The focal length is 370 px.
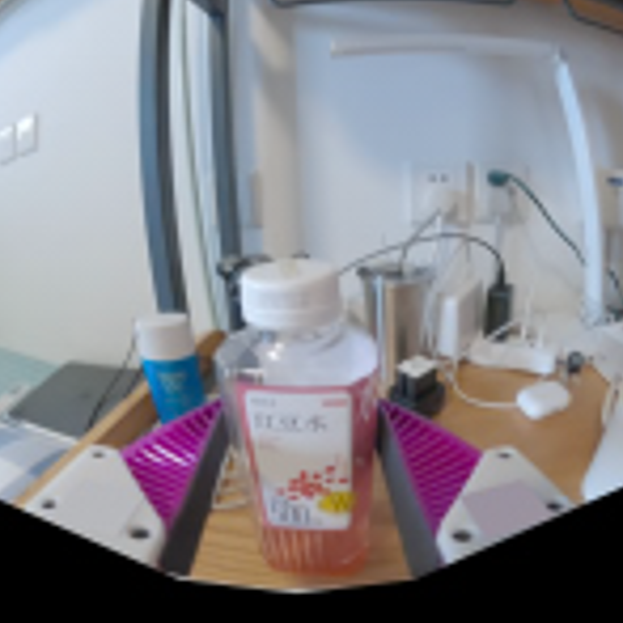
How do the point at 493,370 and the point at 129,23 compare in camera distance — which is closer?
the point at 493,370

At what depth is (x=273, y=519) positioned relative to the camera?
16.3 centimetres

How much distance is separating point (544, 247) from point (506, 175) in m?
0.124

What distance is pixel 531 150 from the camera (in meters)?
0.412

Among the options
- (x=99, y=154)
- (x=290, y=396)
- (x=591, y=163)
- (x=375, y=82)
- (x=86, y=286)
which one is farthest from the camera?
(x=86, y=286)

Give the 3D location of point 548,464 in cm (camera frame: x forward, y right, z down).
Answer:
(24.3, 19.9, 13.7)

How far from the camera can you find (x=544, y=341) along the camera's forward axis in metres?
0.384

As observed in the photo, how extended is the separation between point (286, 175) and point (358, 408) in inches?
16.43

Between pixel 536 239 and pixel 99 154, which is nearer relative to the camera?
pixel 536 239

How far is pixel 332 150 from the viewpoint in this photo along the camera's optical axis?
1.521ft

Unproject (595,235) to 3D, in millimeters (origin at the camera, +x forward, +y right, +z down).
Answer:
(371, 375, -82)

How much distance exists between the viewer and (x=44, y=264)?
2.051ft

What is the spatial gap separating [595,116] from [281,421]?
0.592m

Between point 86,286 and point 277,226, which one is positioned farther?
point 86,286

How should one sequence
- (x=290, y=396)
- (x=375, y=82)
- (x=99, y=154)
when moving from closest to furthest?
1. (x=290, y=396)
2. (x=375, y=82)
3. (x=99, y=154)

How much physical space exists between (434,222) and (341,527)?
40.4cm

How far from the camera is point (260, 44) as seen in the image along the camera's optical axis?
42.7 cm

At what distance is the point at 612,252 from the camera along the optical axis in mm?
429

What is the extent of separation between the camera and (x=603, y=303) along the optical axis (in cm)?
39.4

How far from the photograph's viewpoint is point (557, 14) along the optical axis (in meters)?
0.320

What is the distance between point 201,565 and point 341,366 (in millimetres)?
188

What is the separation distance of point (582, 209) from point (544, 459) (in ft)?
1.099

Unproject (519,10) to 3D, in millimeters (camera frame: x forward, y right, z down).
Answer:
(337, 320, -423)
